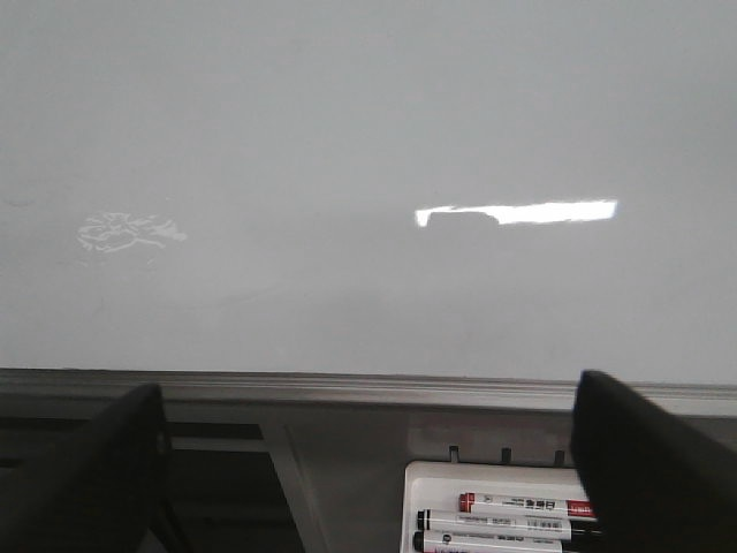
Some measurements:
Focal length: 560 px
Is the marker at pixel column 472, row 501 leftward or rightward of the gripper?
Right

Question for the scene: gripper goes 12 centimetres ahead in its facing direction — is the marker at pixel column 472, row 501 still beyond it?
Yes

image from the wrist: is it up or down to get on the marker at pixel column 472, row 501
Down

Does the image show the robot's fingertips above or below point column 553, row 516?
Above

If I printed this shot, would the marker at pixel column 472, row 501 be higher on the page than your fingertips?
No

